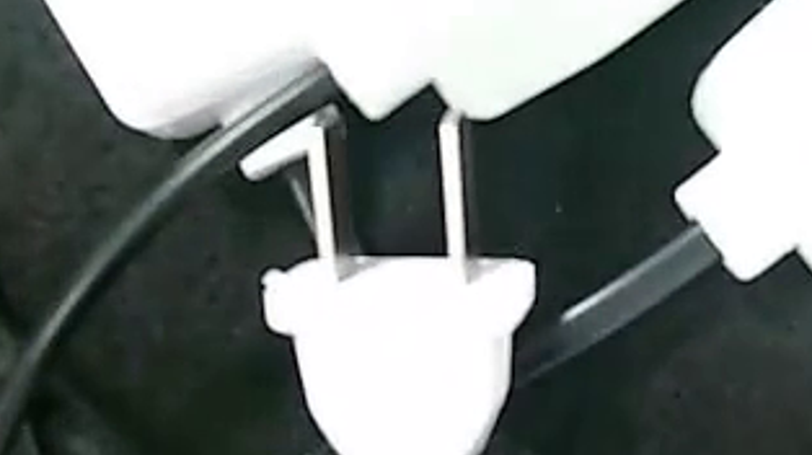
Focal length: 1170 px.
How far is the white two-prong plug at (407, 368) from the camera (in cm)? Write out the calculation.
Real size ≈ 2.1 cm
Endpoints: (308, 405), (519, 327)
Size in the image = sqrt((519 - 308)^2 + (405 - 327)^2) = 225 px
Distance from the camera = focal length * real size / size in the image = 1170 * 2.1 / 225 = 10.9 cm
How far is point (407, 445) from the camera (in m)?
0.11
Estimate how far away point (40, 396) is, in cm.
13.1
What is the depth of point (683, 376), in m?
0.13
